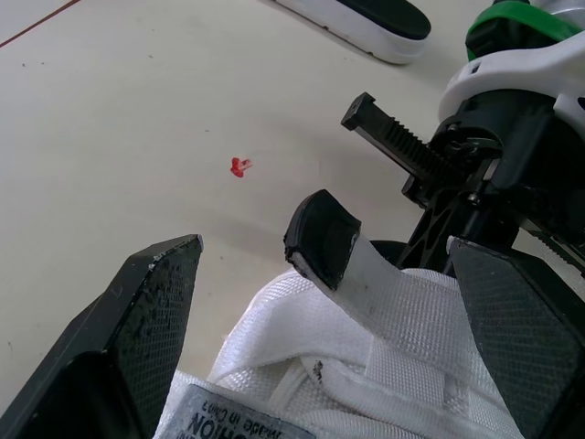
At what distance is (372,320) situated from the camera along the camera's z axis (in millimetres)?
102

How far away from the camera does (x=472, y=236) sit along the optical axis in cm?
12.1

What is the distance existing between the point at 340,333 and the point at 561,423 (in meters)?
0.060

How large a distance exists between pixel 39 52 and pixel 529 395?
248 millimetres

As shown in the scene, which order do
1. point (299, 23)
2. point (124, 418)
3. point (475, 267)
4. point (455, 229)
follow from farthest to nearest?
point (299, 23)
point (455, 229)
point (475, 267)
point (124, 418)

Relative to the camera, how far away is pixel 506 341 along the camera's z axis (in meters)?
0.074

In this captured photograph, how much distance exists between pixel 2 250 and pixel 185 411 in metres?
0.099

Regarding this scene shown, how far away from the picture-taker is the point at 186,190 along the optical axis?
173 mm

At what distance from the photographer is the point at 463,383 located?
0.100 m

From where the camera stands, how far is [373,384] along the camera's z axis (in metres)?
0.101

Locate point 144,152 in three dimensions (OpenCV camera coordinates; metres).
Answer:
(-0.073, -0.033, 0.177)

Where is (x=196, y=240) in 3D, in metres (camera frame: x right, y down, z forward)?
(-0.027, 0.006, 0.100)

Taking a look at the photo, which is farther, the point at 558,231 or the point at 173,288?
the point at 558,231

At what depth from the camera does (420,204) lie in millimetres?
156

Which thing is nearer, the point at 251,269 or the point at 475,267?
the point at 475,267

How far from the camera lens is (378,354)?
0.104m

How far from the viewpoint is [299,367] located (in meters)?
0.109

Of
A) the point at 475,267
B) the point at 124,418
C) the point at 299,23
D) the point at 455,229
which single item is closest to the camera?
the point at 124,418

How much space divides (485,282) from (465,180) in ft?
0.200

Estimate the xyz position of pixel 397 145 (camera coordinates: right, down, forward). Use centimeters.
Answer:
(4.0, -2.8, 14.0)

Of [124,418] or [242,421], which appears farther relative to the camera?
[242,421]
